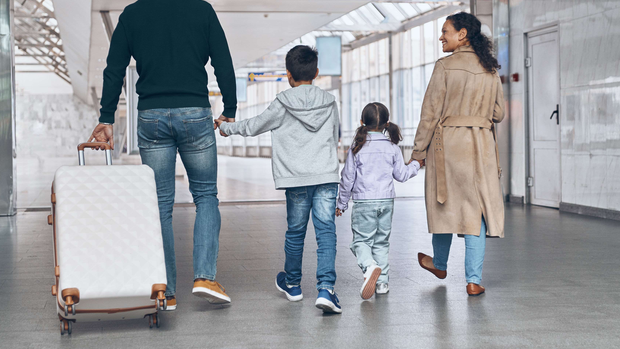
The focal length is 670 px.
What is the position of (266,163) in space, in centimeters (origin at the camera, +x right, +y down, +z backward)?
(-177, -45, -2769)

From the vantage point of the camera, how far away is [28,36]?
30.9 m

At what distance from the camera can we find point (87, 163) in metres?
22.5

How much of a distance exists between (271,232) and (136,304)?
11.8ft

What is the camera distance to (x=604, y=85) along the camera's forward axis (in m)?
7.24

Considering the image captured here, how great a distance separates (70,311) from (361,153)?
1732 mm

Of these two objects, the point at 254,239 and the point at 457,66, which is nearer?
the point at 457,66

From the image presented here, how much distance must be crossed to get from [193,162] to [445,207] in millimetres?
1462

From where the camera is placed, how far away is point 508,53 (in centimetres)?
927

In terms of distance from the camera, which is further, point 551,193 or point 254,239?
point 551,193

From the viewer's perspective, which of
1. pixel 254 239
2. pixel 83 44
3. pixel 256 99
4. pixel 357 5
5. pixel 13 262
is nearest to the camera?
pixel 13 262

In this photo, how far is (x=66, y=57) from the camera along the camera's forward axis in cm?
2435

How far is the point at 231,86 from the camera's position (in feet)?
11.0

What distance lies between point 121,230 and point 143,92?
711 millimetres

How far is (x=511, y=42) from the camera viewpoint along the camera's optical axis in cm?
926

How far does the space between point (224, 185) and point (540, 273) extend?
9961mm

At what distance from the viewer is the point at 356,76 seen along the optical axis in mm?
29937

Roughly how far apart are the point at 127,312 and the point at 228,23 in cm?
1145

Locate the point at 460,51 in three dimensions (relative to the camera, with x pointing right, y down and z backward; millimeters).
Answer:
(867, -705, -3866)

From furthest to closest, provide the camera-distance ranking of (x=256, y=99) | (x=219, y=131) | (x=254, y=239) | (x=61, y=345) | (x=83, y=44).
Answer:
(x=256, y=99) > (x=83, y=44) > (x=254, y=239) > (x=219, y=131) > (x=61, y=345)

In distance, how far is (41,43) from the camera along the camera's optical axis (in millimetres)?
31728

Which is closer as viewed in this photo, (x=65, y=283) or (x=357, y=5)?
(x=65, y=283)

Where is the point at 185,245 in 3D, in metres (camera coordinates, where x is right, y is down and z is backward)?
(-1.04, 0.59, -5.61)
